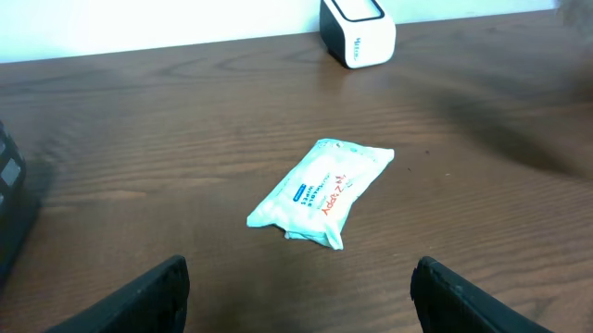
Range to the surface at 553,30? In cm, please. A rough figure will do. 60 centimeters
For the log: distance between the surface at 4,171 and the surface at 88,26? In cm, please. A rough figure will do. 37 centimeters
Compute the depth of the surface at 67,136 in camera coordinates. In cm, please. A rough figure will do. 35 centimeters
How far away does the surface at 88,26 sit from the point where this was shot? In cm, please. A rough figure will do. 48 centimeters
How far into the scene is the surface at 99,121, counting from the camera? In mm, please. 367 millimeters
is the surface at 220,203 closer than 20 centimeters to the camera no
